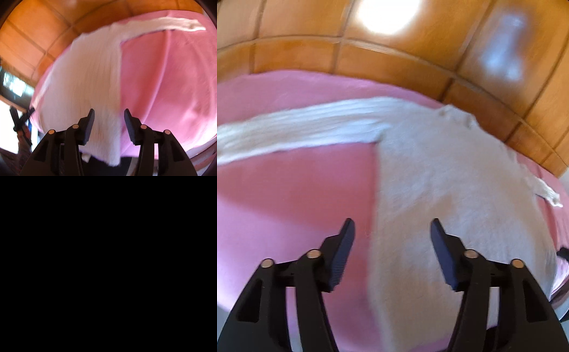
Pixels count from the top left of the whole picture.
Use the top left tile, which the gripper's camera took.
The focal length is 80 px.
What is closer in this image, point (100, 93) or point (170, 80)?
point (170, 80)

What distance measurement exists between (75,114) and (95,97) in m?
0.069

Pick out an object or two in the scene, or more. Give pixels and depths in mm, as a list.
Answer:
- sweater (84, 76): 228 mm

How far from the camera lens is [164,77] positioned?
0.119 m

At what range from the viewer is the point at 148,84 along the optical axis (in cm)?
13.1

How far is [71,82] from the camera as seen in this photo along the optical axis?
25.1 centimetres

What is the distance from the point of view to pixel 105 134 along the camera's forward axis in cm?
13.8

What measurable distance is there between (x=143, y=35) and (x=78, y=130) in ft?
0.825

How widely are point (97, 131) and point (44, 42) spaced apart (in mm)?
777

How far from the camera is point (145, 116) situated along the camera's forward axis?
115 mm

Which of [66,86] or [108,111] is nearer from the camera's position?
[108,111]

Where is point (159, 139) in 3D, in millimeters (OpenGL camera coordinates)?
(51, -48, -60)

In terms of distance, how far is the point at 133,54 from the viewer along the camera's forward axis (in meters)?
0.170

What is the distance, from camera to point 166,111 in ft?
0.332

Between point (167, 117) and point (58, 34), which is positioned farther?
point (58, 34)

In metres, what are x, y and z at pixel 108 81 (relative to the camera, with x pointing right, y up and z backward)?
(0.001, 0.020, -0.177)

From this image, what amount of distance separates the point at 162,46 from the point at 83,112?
234mm

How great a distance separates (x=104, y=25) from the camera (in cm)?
40.6
